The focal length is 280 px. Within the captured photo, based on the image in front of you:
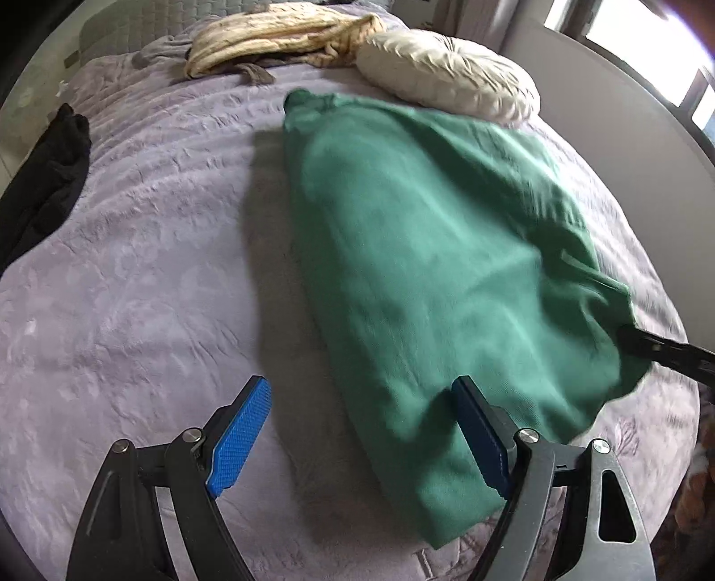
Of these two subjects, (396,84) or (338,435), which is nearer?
(338,435)

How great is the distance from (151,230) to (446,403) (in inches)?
11.62

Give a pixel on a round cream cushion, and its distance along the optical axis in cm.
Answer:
[451,73], 30.5 cm

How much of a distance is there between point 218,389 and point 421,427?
5.95 inches

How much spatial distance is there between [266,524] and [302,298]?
0.186 metres

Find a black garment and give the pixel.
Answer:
(44, 178)

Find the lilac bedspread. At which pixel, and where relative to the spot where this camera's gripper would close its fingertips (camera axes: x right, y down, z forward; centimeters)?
(148, 250), offset (-20.3, -8.4, 7.8)

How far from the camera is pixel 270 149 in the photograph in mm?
280

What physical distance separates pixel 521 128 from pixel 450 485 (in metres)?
0.563

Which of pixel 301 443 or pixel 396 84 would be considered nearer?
pixel 301 443

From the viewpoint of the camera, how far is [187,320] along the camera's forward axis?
0.200 m

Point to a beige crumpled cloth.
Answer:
[276, 35]

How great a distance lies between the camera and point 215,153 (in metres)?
0.264

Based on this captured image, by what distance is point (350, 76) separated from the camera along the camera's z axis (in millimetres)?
419

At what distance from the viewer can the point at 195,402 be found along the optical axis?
180 millimetres

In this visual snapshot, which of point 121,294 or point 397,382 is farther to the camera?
point 121,294

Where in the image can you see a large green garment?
[415,250]

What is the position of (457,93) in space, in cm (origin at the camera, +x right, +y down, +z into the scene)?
(15.4, -32.5, 32.1)

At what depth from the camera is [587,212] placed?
0.991 ft

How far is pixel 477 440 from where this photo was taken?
0.300 ft

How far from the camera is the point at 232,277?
217 mm

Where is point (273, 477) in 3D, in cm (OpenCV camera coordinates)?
(-6.1, 12.7, 16.4)
